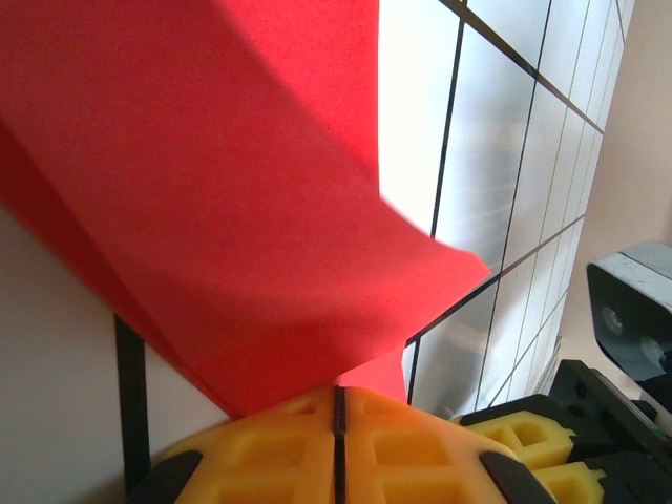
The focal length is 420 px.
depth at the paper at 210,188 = 2.4 in.
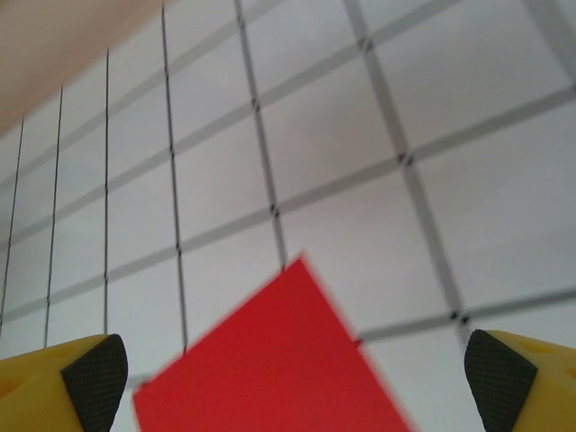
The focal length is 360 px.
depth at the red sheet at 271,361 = 9.5 in.
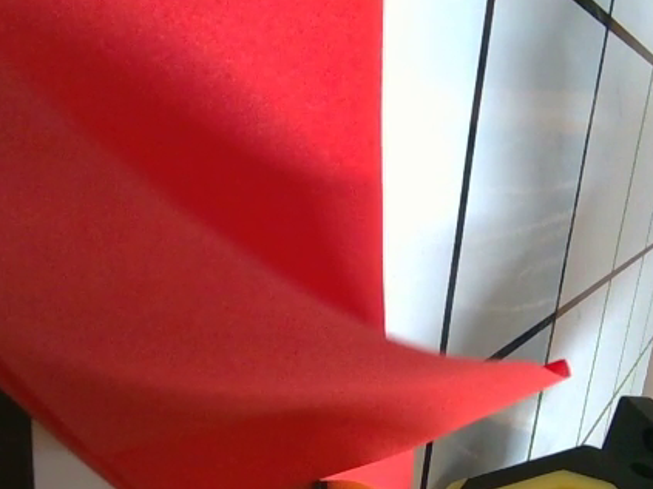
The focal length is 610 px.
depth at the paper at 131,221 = 2.4 in.
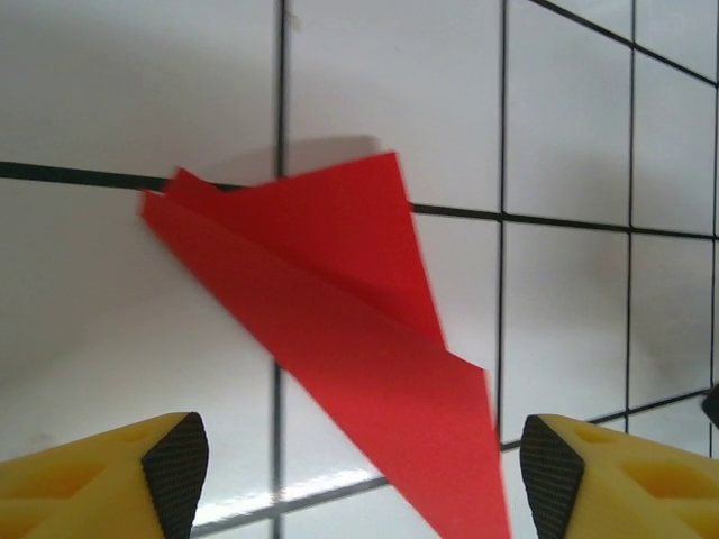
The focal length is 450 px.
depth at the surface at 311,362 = 5.5 in.
